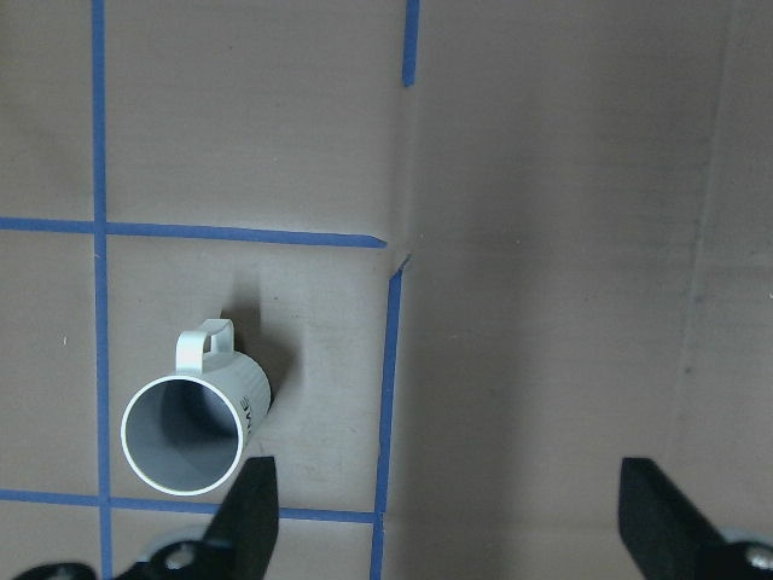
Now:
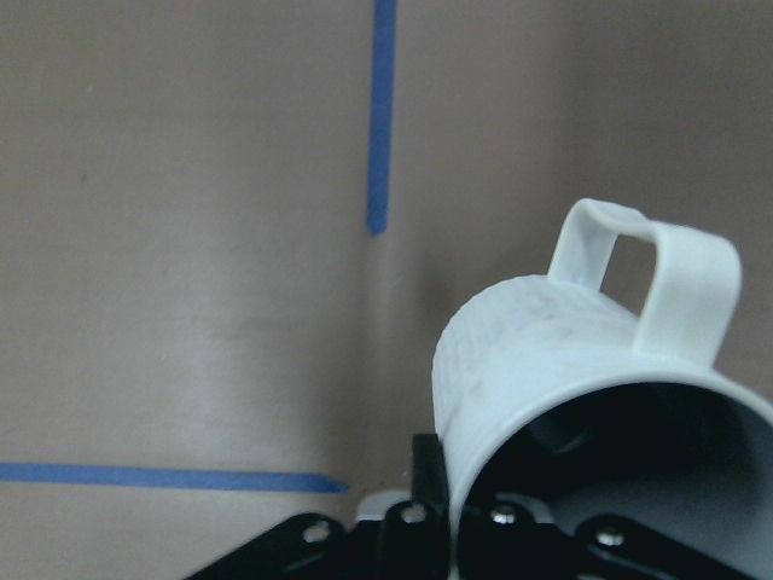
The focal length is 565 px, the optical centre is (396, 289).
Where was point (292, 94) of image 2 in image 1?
[321, 31]
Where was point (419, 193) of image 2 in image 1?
[395, 95]
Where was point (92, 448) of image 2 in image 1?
[183, 252]
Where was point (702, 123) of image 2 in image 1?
[565, 59]
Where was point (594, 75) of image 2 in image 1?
[501, 27]
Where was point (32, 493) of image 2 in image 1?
[141, 282]
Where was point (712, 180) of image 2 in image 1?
[570, 94]
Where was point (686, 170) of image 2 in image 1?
[555, 87]
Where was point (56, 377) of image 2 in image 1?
[163, 204]
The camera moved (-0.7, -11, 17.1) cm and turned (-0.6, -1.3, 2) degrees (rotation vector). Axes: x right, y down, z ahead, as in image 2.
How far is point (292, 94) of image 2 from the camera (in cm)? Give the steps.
Match in image 1: (321, 31)
Lens distortion: small
With the camera's turn undone = (321, 31) rotated by (0.6, 1.3, -2) degrees = (325, 27)
Disparity in y = 27 - 94 = -67 px
Pixels from centre = 27 - 289 = -262 px
Depth = (focal length * move down - pixels from centre * move ahead) / disparity = (565 * (-11) - (-262) * 17.1) / (-67) = (-6215 - (-4480.2)) / (-67) = -1734.8 / (-67) = 25.9 cm
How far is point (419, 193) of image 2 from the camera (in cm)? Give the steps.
Match in image 1: (395, 95)
Lens distortion: small
With the camera's turn undone = (395, 95) rotated by (0.6, 1.3, -2) degrees = (401, 88)
Disparity in y = 88 - 193 = -105 px
Pixels from centre = 88 - 289 = -201 px
Depth = (focal length * move down - pixels from centre * move ahead) / disparity = (565 * (-11) - (-201) * 17.1) / (-105) = (-6215 - (-3437.1)) / (-105) = -2777.9 / (-105) = 26.5 cm
